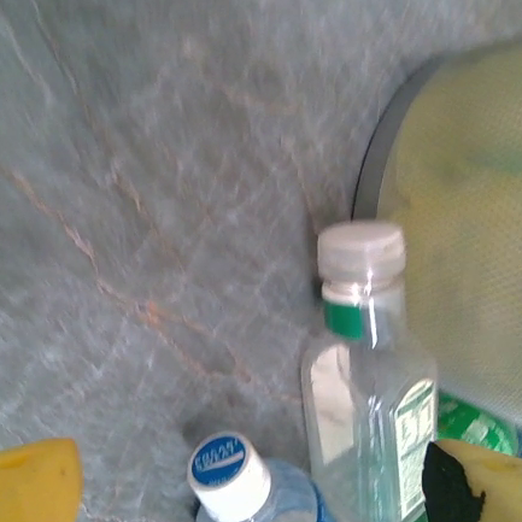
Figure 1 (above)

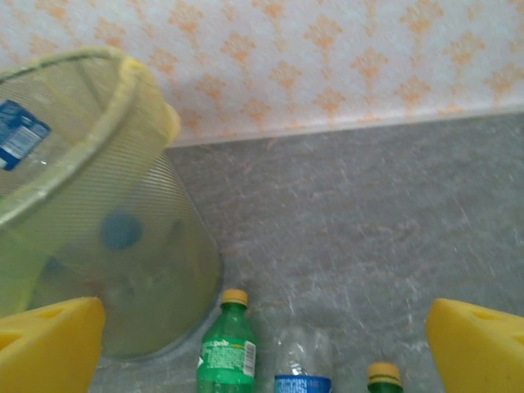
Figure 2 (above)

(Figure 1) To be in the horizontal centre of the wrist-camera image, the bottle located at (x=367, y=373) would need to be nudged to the left.
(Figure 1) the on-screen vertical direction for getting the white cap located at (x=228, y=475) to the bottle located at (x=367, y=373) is up
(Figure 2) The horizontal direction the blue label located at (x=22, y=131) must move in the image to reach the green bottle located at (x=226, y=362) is right.
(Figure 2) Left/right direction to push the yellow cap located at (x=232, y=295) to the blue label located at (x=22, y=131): left.
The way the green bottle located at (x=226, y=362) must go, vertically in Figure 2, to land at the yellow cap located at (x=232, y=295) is up.
